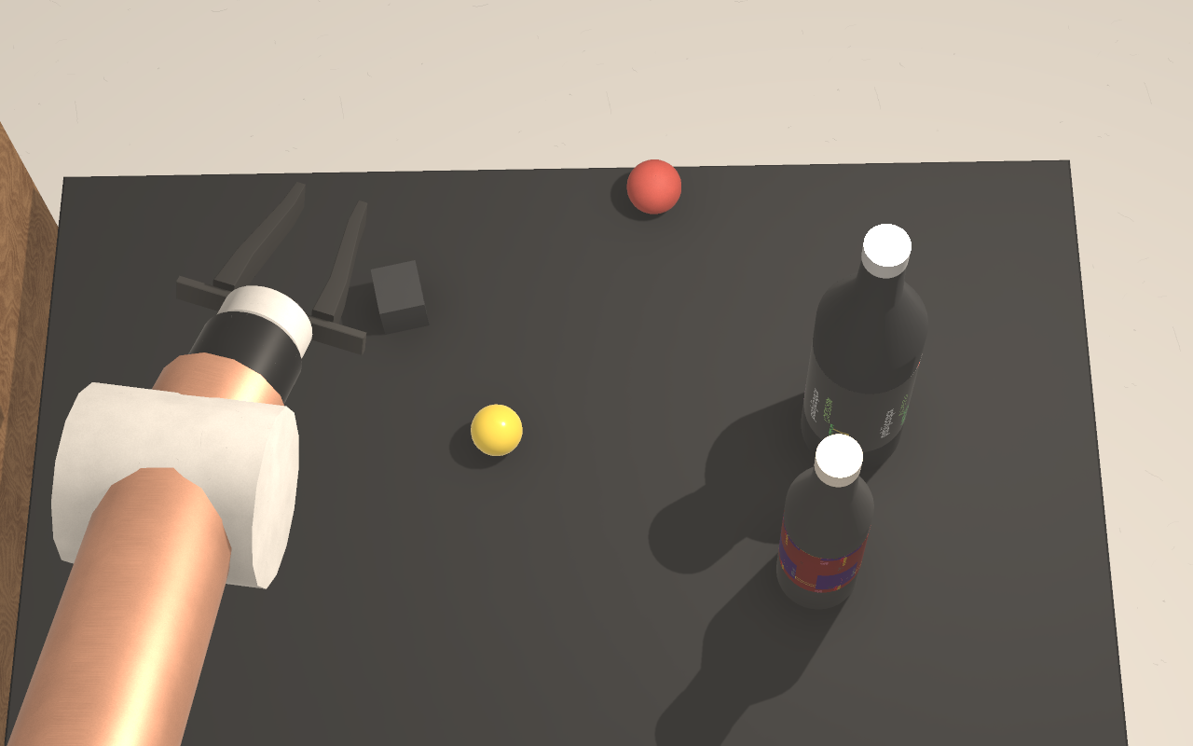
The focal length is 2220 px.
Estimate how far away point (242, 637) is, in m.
1.62
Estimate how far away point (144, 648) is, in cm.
114.5
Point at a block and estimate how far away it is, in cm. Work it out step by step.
Pixel: (400, 297)
Opposite edges: (393, 265), (406, 329)
Apparent span = √((406 - 393)² + (329 - 265)²) = 65 px
Actual span ≈ 5.0 cm
Distance from the camera = focal length × actual span / apparent span = 2220 × 5.0 / 65 = 170.8 cm
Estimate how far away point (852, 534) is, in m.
1.49
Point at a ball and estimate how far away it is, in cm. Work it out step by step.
Pixel: (653, 186)
Opposite edges: (654, 159), (654, 214)
Apparent span = 214 - 159 = 55 px
Actual span ≈ 4.2 cm
Distance from the camera = focal length × actual span / apparent span = 2220 × 4.2 / 55 = 169.5 cm
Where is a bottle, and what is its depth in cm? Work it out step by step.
Pixel: (825, 527)
Opposite edges: (783, 511), (869, 531)
Apparent span = √((869 - 783)² + (531 - 511)²) = 88 px
Actual span ≈ 5.9 cm
Distance from the camera = focal length × actual span / apparent span = 2220 × 5.9 / 88 = 148.8 cm
